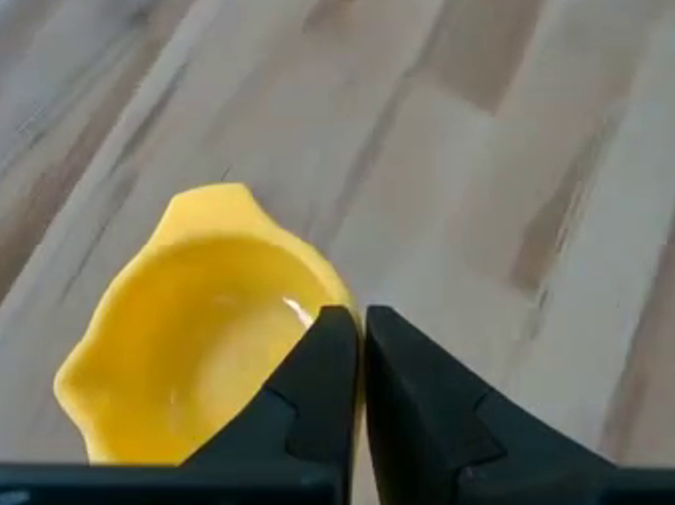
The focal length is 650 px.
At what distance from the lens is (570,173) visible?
278mm

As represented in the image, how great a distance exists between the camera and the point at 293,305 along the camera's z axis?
0.127 meters

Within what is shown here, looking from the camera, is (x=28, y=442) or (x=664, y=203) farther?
(x=664, y=203)

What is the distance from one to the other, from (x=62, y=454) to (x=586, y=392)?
0.196 m

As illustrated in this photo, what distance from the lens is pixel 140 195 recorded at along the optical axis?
0.238 meters

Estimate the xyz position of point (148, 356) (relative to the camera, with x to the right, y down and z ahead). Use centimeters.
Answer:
(-3.7, 2.1, 12.6)

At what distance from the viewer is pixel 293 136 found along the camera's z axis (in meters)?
0.256

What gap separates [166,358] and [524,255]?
178mm

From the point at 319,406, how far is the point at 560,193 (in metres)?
0.230

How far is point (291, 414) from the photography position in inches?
2.70

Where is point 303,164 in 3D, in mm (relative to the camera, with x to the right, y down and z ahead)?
(-14, -35, 254)

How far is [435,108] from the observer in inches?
10.69

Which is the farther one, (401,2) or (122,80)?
(401,2)

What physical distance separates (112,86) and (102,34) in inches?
0.89

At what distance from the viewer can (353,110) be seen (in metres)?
0.263

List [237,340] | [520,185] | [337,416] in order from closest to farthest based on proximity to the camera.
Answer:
[337,416] → [237,340] → [520,185]

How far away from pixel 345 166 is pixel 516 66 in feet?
0.304

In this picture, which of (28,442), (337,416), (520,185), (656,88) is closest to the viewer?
(337,416)

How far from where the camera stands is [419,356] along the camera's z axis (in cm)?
8.6

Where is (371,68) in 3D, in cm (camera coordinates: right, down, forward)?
(1.4, -7.7, 26.9)

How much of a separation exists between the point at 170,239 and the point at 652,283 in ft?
0.742

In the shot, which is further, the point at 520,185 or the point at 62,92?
the point at 520,185

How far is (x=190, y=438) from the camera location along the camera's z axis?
0.421 ft
